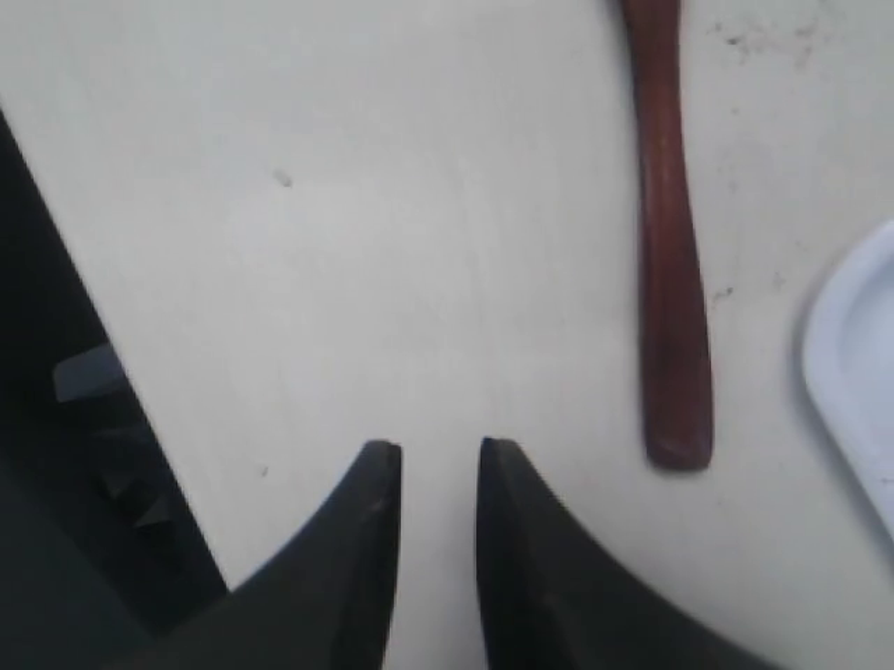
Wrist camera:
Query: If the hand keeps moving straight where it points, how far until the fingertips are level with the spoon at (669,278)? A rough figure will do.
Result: 32 mm
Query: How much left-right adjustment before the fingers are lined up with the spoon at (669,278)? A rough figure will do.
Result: right by 47 mm
